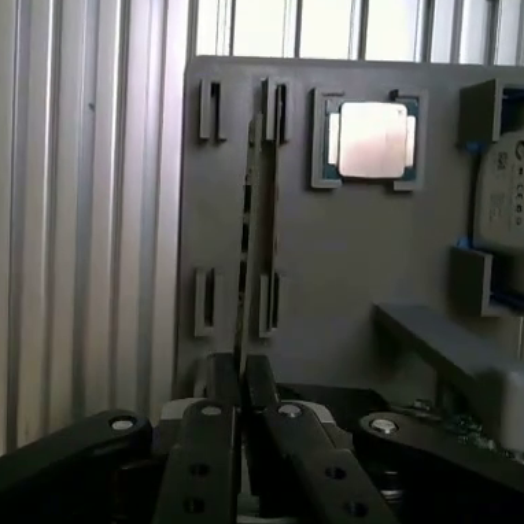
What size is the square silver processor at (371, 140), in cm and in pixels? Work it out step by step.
True span ~ 4.7 cm
Edges: (331, 140), (413, 140)
Span in the image = 413 - 331 = 82 px
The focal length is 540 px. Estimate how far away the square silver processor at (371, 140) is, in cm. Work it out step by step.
Distance = focal length * true span / span in the image = 540 * 4.7 / 82 = 31.0 cm
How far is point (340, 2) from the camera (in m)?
0.318
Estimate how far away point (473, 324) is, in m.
0.325
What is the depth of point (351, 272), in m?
0.322
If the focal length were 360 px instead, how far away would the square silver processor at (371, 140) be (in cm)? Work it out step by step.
Distance = focal length * true span / span in the image = 360 * 4.7 / 82 = 20.6 cm
